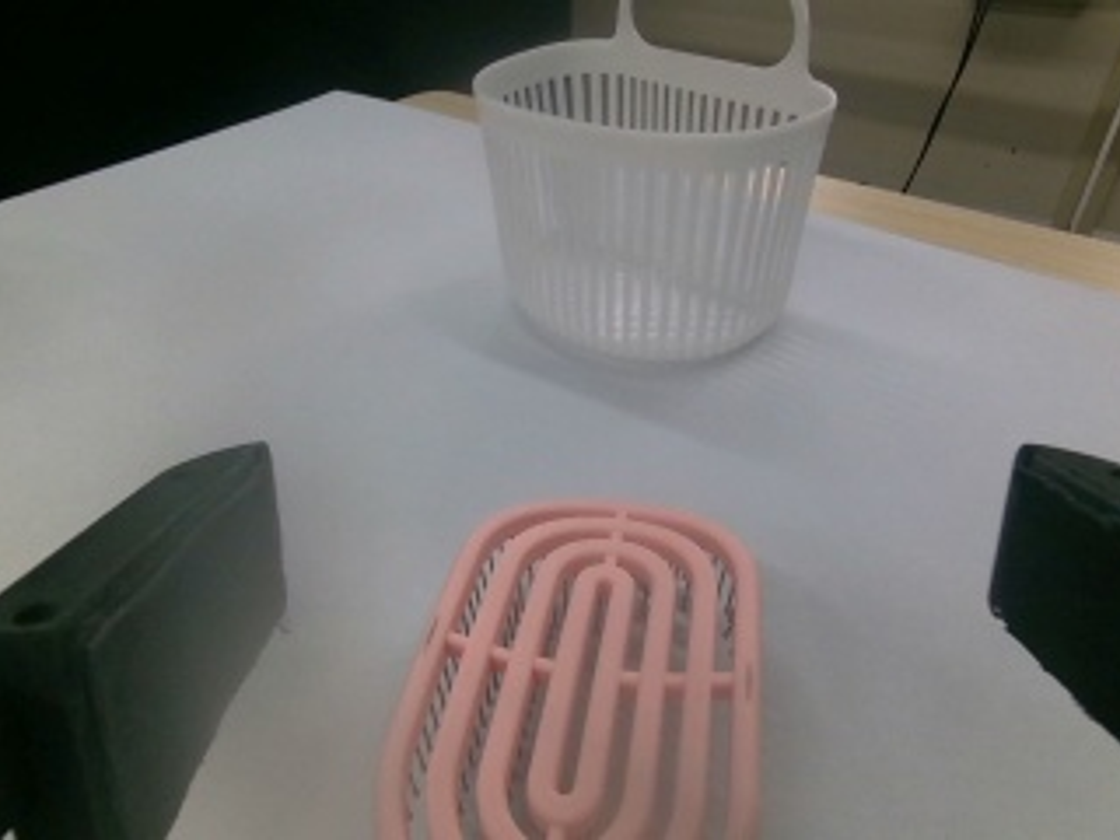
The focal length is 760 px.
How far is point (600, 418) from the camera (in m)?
0.28
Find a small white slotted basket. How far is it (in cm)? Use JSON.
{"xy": [652, 145], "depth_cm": 24.1}
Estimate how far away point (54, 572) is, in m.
0.06
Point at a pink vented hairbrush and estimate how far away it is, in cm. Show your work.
Pixel: (575, 726)
Endpoints: (414, 670), (757, 670)
Size in pixels = 757 - 414 = 343 px
Real size: about 7.1 cm
Distance from the camera = focal length * real size / size in pixels = 760 * 7.1 / 343 = 15.7 cm
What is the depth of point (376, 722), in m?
0.19
